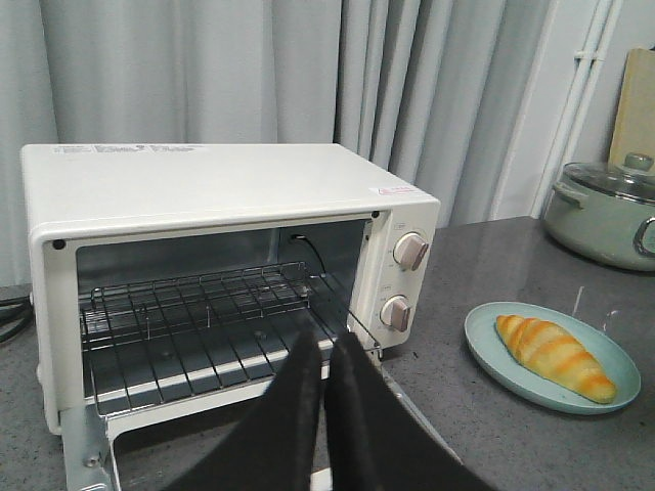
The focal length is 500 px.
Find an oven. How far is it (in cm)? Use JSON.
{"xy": [185, 261], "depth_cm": 59.8}
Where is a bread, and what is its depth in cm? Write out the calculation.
Pixel: (537, 343)
Endpoints: (544, 378), (568, 334)
Size in pixels = sqrt((568 - 544)^2 + (378 - 334)^2) = 50 px
Physical size: about 5.8 cm
Depth = focal length * physical size / size in pixels = 500 * 5.8 / 50 = 58.0 cm
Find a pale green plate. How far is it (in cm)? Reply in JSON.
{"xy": [489, 352], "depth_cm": 61.1}
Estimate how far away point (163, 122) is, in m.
0.66
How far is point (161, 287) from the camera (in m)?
0.58
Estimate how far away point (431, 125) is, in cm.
91.1
